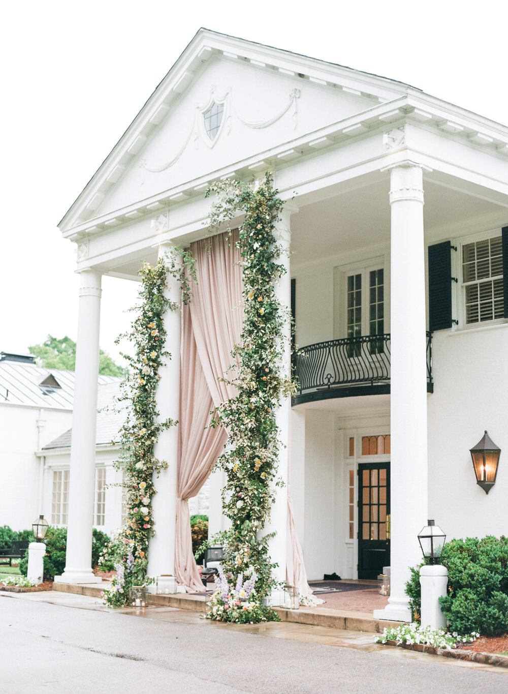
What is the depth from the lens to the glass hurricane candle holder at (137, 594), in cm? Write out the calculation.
Edges: (137, 586), (137, 606)
True span across the view ≈ 31.6 cm
Apparent span = 606 - 586 = 20 px
Focal length ≈ 810 px
Distance from the camera = focal length × true span / apparent span = 810 × 31.6 / 20 = 1279.8 cm
